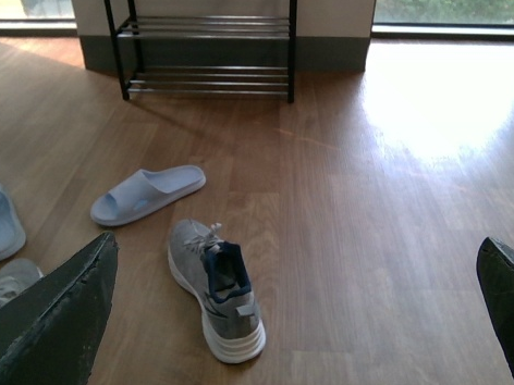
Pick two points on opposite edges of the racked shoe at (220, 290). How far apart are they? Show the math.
Actual size ≈ 24.0 cm
Endpoints: (185, 220), (254, 356)
Size in the image = √((254 − 185)² + (356 − 220)²) = 153 px
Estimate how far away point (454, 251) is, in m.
0.784
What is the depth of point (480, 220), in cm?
85.2
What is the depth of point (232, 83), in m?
1.353
